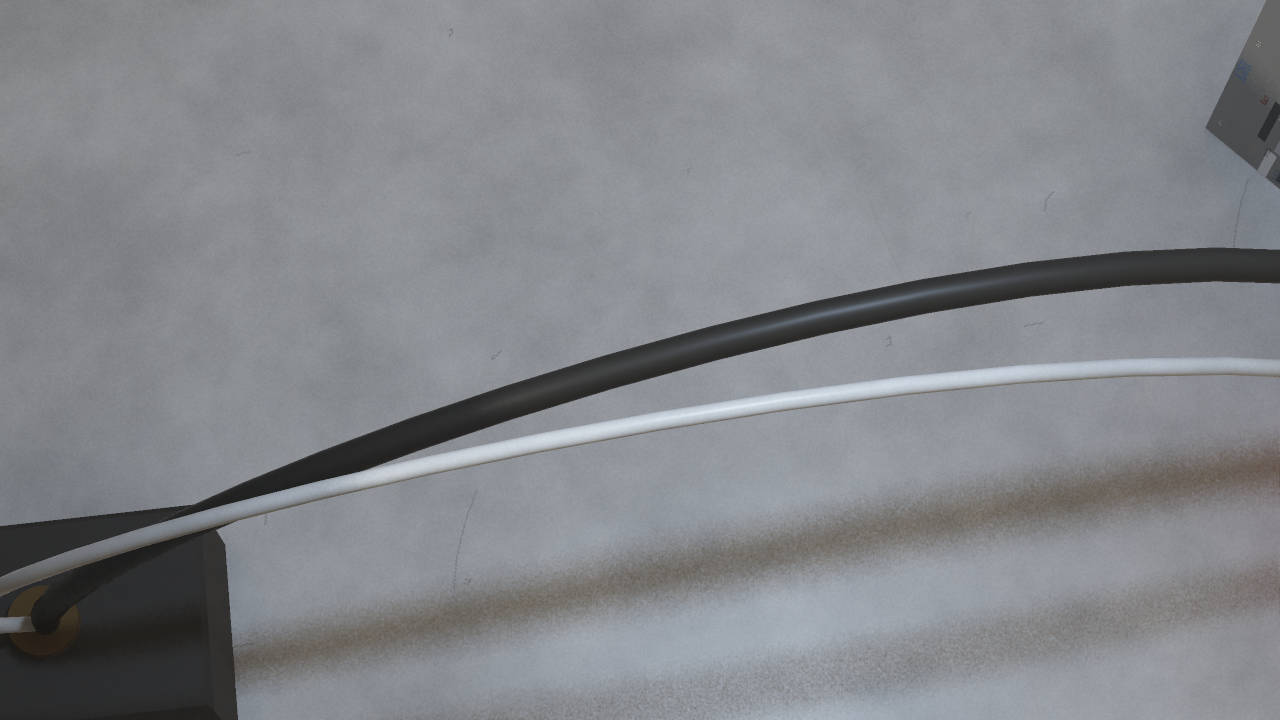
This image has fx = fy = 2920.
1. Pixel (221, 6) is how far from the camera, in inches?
43.2 in
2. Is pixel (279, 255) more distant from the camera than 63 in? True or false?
False
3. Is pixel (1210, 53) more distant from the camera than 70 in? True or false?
False
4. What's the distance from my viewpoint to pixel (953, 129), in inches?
42.5 in
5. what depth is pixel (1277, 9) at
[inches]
38.1 in
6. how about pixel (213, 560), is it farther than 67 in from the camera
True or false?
False
